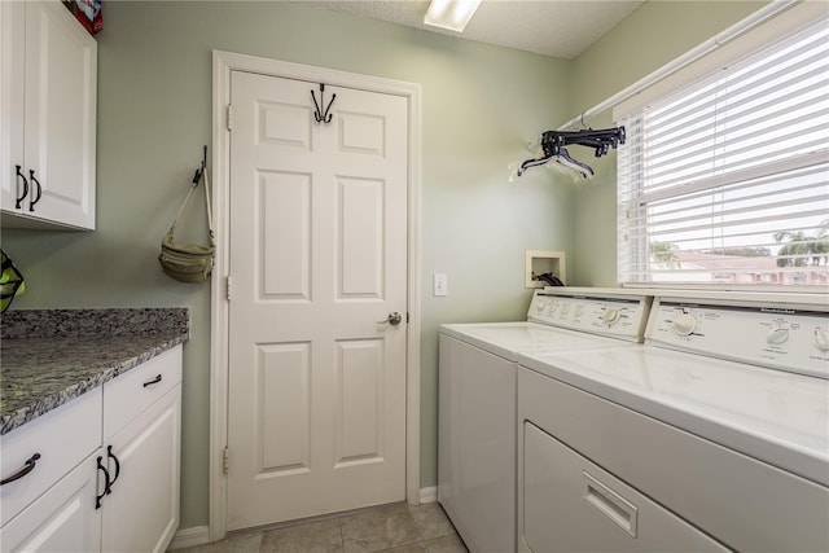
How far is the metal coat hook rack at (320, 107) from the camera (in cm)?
170.3
